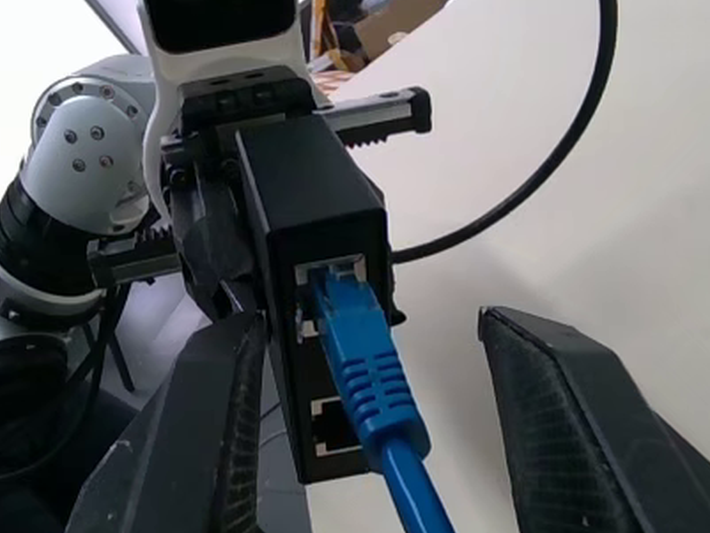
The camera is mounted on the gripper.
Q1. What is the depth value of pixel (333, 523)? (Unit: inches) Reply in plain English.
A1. The camera is 10.9 inches from pixel (333, 523).

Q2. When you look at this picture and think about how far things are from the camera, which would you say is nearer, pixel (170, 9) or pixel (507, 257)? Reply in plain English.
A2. Pixel (170, 9) is the nearer one.

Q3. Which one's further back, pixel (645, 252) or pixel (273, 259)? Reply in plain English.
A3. Pixel (645, 252) lies farther out.

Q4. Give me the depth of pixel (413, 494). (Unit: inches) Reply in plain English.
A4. Roughly 3.4 inches from the viewpoint.

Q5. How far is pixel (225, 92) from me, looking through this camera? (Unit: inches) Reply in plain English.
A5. Its depth is about 7.0 inches.

